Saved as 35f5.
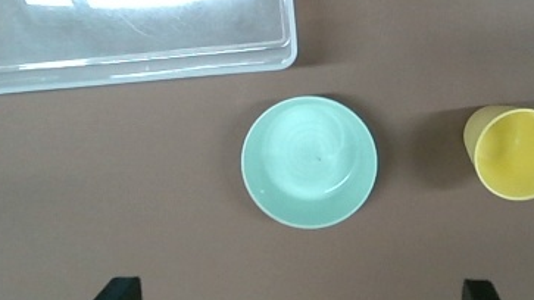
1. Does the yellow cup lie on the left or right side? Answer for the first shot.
right
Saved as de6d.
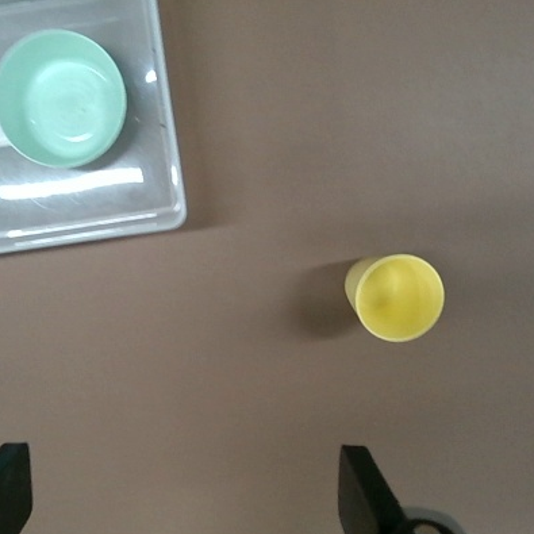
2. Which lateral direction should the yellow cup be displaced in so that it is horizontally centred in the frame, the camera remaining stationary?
left
